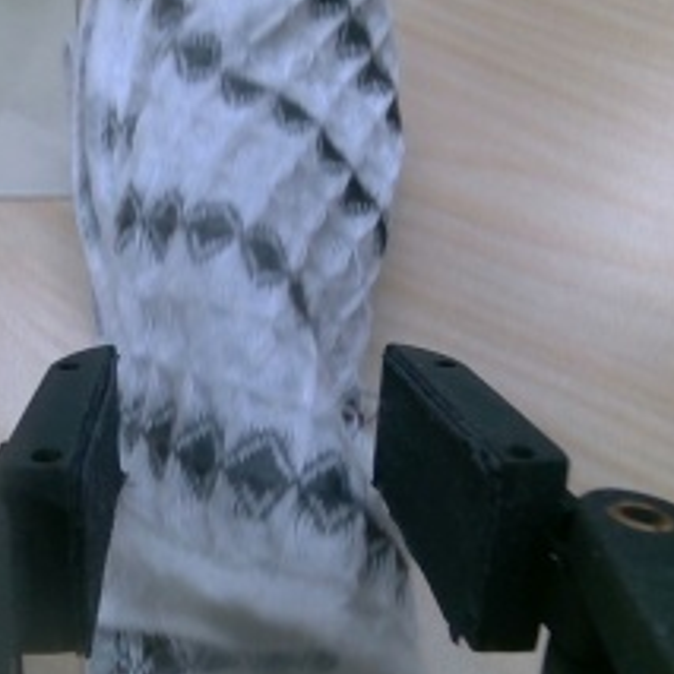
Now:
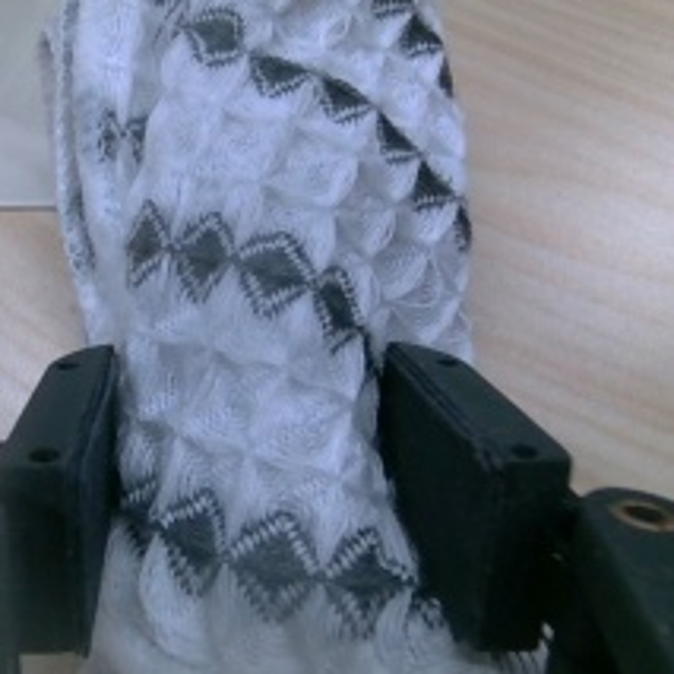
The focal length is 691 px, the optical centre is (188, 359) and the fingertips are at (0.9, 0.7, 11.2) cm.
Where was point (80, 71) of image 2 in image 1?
[91, 79]
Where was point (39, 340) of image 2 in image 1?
[64, 303]
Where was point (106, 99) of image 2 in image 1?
[109, 102]
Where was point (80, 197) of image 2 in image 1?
[88, 181]
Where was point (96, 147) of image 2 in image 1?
[100, 140]
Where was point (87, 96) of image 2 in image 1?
[94, 99]
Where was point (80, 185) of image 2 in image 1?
[88, 170]
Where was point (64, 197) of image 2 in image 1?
[77, 181]
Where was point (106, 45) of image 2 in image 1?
[112, 60]
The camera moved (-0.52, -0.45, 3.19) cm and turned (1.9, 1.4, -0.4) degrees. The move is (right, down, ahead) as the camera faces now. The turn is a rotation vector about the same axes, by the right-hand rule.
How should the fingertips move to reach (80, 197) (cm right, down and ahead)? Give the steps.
Match in image 1: (88, 181)
Lens distortion: small, but the shift is too small to rely on once the turn is undone
Estimated depth ≈ 10.6 cm
Right of the camera = (x − centre x) × depth ÷ focal length = (80 − 188) × 10.6 ÷ 691 = -1.7 cm
Down from the camera = (y − centre y) × depth ÷ focal length = (197 − 359) × 10.6 ÷ 691 = -2.5 cm
Offset = (right, down, depth) − fingertips = (-1.7, -2.5, 10.6) − (0.9, 0.7, 11.2) = (-2.6, -3.2, -0.6) cm
Between the fingers? no
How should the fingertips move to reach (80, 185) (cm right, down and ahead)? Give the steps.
Match in image 1: (88, 170)
Lens distortion: small
Corrected for the turn = (88, 170) rotated by (-1.9, -1.4, 0.4) degrees = (73, 193)
Shift in y = 193 − 185 = 8 px, too small to triangulate
Estimated depth ≈ 10.3 cm
Right of the camera = (x − centre x) × depth ÷ focal length = (80 − 188) × 10.3 ÷ 691 = -1.6 cm
Down from the camera = (y − centre y) × depth ÷ focal length = (185 − 359) × 10.3 ÷ 691 = -2.6 cm
Offset = (right, down, depth) − fingertips = (-1.6, -2.6, 10.3) − (0.9, 0.7, 11.2) = (-2.5, -3.3, -0.9) cm
Between the fingers? no
